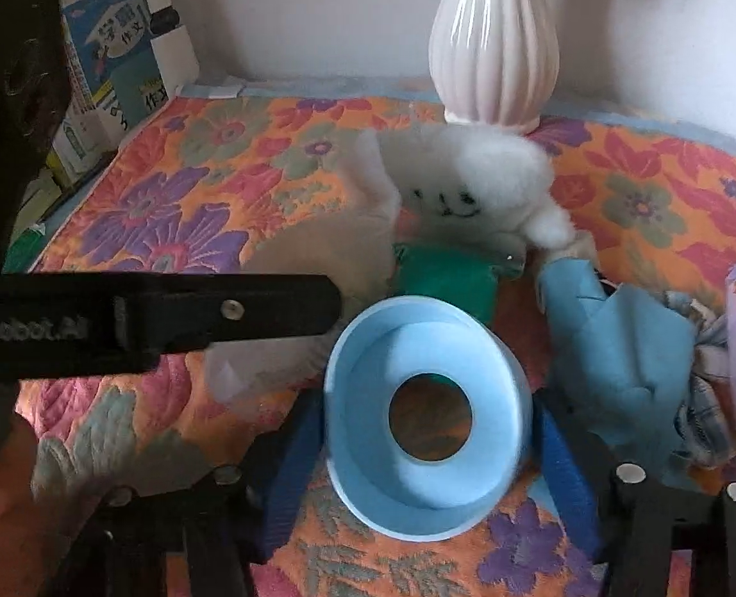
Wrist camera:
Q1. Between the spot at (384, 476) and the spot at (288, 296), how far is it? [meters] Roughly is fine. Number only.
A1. 0.06

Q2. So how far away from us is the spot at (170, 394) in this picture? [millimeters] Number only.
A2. 163

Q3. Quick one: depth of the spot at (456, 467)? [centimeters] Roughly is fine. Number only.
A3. 11

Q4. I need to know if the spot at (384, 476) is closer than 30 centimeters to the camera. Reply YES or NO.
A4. YES

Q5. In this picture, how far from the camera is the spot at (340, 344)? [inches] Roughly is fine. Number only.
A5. 5

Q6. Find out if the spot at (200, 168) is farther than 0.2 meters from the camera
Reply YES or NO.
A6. YES

